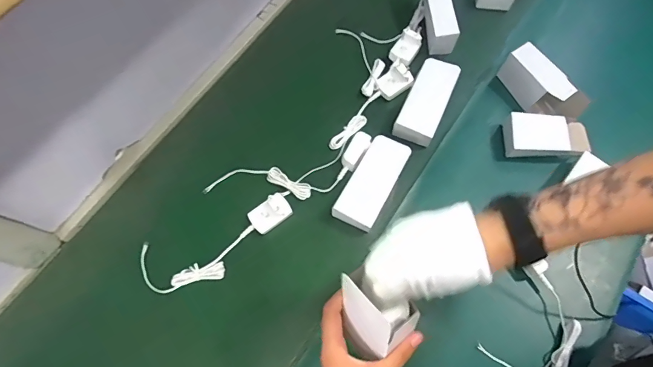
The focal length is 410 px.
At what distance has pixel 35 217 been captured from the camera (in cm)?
66.9

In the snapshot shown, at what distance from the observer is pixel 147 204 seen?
0.762 metres

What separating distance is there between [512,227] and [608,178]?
0.084 m

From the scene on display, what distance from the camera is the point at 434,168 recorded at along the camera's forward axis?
2.216 ft

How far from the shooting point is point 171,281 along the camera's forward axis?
62.7 centimetres

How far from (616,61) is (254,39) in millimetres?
937

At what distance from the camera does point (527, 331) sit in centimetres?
56.9

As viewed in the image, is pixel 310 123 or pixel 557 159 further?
pixel 310 123

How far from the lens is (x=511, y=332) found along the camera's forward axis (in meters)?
0.569

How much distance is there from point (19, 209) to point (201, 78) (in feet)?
1.155

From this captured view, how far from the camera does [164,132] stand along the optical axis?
0.748 metres

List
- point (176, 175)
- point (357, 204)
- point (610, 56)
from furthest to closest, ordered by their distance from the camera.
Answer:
point (610, 56)
point (176, 175)
point (357, 204)

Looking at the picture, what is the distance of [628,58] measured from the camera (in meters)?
1.010

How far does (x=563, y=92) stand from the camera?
24.71 inches

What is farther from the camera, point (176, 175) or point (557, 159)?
point (176, 175)

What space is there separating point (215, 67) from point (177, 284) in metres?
0.406

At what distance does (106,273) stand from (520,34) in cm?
87.7

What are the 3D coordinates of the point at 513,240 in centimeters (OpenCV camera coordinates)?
(14.4, 4.4, 30.4)

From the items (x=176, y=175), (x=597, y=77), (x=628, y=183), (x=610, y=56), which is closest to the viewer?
(x=628, y=183)

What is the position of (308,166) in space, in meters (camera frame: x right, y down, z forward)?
(-0.032, -0.033, 0.794)

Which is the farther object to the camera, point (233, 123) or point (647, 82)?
point (647, 82)

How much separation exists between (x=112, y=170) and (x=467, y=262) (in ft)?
2.000

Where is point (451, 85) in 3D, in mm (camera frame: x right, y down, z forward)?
(209, -164, 669)
